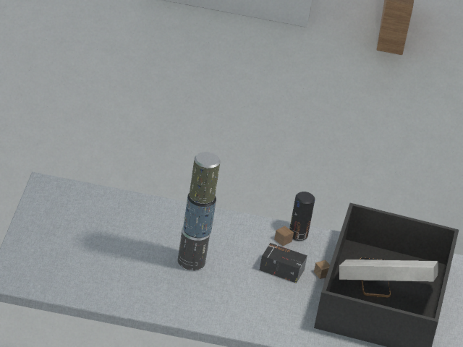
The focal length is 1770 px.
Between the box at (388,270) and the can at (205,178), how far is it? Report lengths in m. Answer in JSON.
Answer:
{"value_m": 0.54}
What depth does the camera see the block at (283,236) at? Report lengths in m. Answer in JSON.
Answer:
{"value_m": 4.74}
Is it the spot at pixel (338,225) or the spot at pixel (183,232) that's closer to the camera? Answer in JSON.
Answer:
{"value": "spot at pixel (183,232)"}
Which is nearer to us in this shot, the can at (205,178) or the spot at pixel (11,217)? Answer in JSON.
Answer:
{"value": "can at (205,178)"}
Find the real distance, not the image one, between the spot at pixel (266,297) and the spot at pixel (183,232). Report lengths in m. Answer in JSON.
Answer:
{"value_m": 0.27}
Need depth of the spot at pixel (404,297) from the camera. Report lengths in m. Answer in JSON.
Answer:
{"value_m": 4.65}
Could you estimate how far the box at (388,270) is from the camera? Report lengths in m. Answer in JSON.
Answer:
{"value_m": 4.55}
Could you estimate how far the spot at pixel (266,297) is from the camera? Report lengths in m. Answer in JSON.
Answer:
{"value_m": 4.58}
